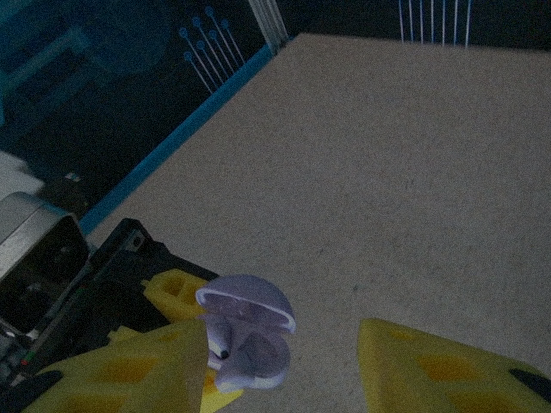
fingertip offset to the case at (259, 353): 0.9 cm to the left; 4.8 cm down; 3.5 cm forward
